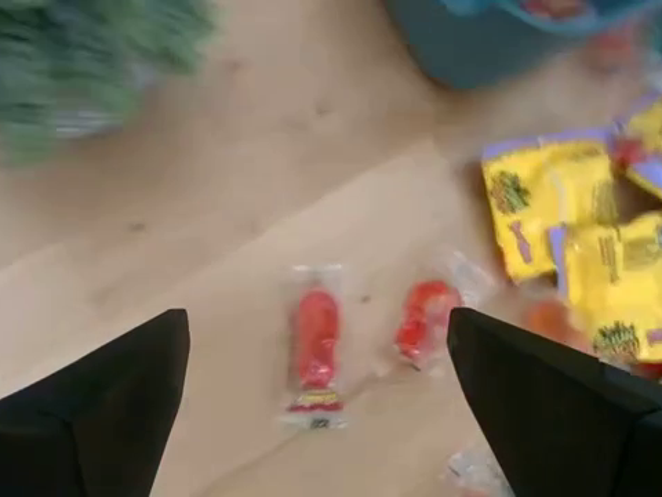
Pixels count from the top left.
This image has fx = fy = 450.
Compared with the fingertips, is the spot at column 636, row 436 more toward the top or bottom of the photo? The spot at column 636, row 436 is nearer the bottom of the photo than the fingertips.
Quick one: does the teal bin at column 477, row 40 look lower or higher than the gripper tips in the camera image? In the camera image, the teal bin at column 477, row 40 appears higher than the gripper tips.
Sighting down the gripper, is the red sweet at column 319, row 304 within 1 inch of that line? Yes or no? No.
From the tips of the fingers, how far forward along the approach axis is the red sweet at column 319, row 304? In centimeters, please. 10.2 centimeters along the approach axis.
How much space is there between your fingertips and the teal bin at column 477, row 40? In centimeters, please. Estimated at 16.3 centimeters.
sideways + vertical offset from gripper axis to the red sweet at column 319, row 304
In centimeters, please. It's 0.8 centimeters to the right and 4.3 centimeters down in the gripper's frame.
